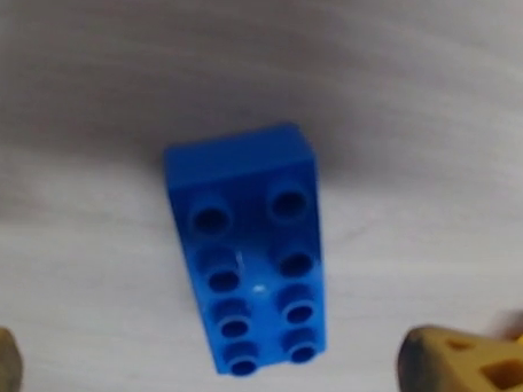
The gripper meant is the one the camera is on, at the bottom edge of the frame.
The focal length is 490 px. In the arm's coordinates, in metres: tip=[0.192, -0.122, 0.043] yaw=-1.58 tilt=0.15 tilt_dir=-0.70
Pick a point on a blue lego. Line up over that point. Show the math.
Blue lego: pixel (246, 248)
Going straight down, the gripper lands at: (199, 306)
Gap right in the picture: about 0.010 m
Gap up in the picture: about 0.016 m
Picture right, in the arm's axes = (cos(yaw), sin(yaw)) = (cos(-1.58), sin(-1.58)) = (-0.009, -1.000)
Picture up, in the arm's axes = (-sin(yaw), cos(yaw)) = (1.000, -0.009)
Move = gap right * picture right + gap up * picture up = 0.010 * (-0.009, -1.000) + 0.016 * (1.000, -0.009) = (0.016, -0.010) m
New position = tip + move = (0.192, -0.122) + (0.016, -0.010) = (0.208, -0.132) m
Distance to move = sqrt(0.016^2 + (-0.010)^2) = 0.019 m
Lined up already (within 0.02 m)? 0.019 < 0.02, so yes
